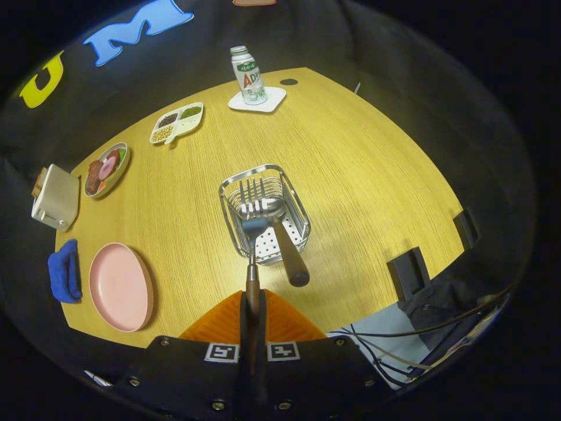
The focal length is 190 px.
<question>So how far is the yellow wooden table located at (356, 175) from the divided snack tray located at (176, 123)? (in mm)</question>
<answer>Around 472 millimeters</answer>
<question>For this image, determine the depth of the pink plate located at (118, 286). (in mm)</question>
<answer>Around 236 millimeters</answer>
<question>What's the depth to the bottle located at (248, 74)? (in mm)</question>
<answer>Around 322 millimeters</answer>
